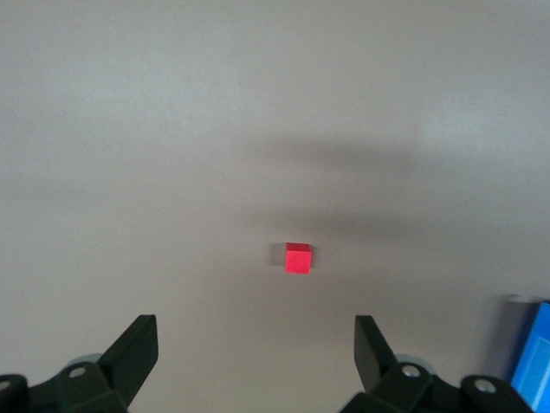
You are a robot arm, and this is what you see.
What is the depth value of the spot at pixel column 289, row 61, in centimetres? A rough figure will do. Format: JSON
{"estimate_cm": 44}
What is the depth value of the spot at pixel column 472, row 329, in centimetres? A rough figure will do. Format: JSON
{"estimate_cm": 53}
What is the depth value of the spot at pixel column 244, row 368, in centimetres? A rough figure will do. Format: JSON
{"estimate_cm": 55}
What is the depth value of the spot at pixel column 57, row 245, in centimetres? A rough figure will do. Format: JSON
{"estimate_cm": 50}
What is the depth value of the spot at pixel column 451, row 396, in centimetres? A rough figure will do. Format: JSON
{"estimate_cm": 10}
